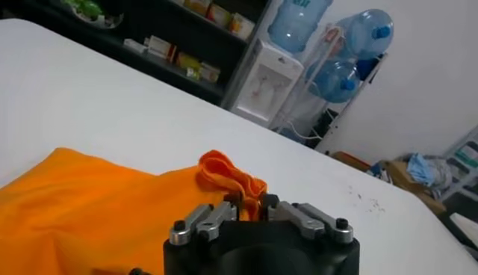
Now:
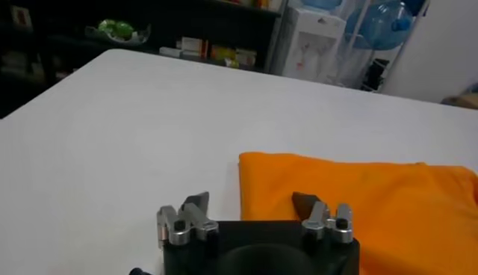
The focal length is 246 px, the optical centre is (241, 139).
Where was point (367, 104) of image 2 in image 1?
[260, 141]
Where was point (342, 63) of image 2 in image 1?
[299, 104]
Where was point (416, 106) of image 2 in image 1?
[309, 155]
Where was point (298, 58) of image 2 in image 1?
[255, 87]
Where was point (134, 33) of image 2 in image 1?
[101, 16]
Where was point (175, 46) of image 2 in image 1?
[143, 42]
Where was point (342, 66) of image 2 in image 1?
[298, 107]
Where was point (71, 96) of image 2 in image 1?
out of view
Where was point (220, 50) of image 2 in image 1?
[186, 58]
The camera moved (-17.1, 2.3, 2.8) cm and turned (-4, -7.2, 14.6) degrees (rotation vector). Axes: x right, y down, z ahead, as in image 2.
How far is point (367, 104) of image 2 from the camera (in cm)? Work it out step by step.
Same point in image 1: (260, 141)
Lens distortion: small
Without the rotation = (260, 141) rotated by (4, 7.2, -14.6) degrees = (289, 115)
Parallax in x = 289 - 367 = -78 px
Pixels from centre = 289 - 241 = 48 px
Depth = (focal length * move right - pixels from centre * move ahead) / parallax = (246 * (-17.1) - 48 * 2.8) / (-78) = (-4206.6 - 134.4) / (-78) = -4341 / (-78) = 55.7 cm
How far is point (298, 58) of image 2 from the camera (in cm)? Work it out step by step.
Same point in image 1: (255, 87)
Lens distortion: small
Without the rotation = (255, 87) rotated by (4, 7.2, -14.6) degrees = (270, 62)
Parallax in x = 270 - 298 = -28 px
Pixels from centre = 270 - 241 = 29 px
Depth = (focal length * move right - pixels from centre * move ahead) / parallax = (246 * (-17.1) - 29 * 2.8) / (-28) = (-4206.6 - 81.2) / (-28) = -4287.8 / (-28) = 153.1 cm
